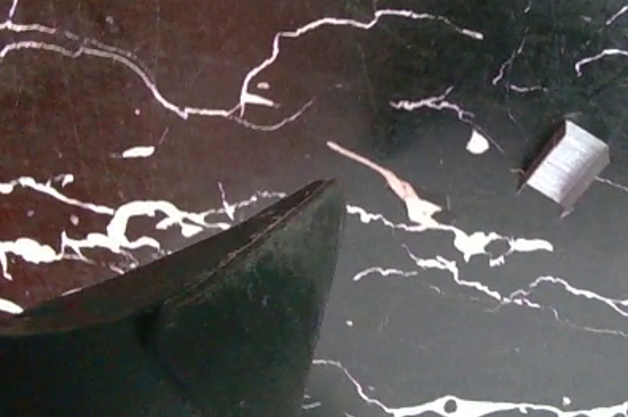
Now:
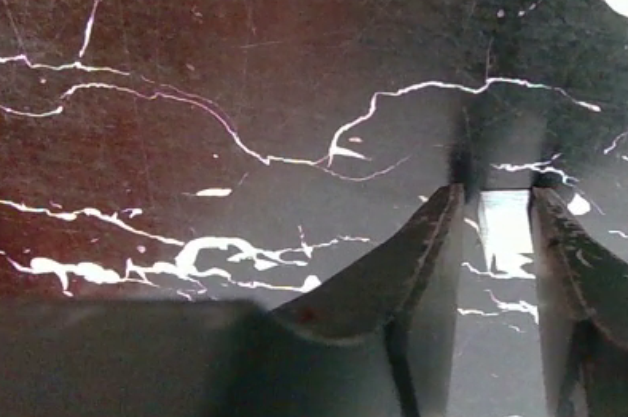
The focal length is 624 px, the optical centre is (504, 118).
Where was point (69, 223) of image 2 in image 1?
[6, 196]
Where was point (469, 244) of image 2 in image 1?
[379, 193]
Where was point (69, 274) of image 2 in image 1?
[8, 254]
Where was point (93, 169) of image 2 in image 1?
[26, 134]
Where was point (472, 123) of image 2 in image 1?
[367, 59]
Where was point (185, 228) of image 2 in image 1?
[114, 193]
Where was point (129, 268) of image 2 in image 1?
[64, 242]
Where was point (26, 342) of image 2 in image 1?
on the gripper
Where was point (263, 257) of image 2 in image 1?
[189, 221]
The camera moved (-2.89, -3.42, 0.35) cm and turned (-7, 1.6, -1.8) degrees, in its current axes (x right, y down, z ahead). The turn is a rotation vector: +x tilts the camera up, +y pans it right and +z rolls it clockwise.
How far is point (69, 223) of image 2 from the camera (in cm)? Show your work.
Same point in image 1: (6, 196)
Lens distortion: too large to triangulate
Estimated depth ~ 17.8 cm
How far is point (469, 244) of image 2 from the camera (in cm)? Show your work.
Same point in image 1: (379, 193)
Lens distortion: small
With the camera's turn undone = (379, 193) rotated by (7, -1.6, 1.8) degrees = (361, 112)
Shift in y = 112 - 244 = -132 px
Pixels from centre = 112 - 118 = -6 px
Depth = (focal length * move down - pixels from centre * move ahead) / shift = (624 * (-3.42) - (-6) * 0.35) / (-132) = (-2134.08 - (-2.1)) / (-132) = -2131.98 / (-132) = 16.2 cm
